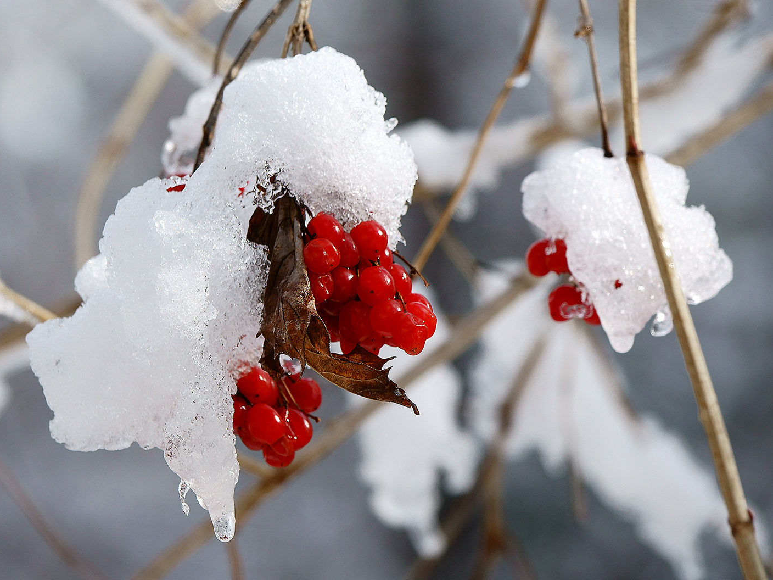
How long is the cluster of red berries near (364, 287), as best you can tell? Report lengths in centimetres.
4.1 cm

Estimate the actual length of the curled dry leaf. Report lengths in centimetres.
5.7 cm

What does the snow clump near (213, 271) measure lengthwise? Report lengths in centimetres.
11.4 cm

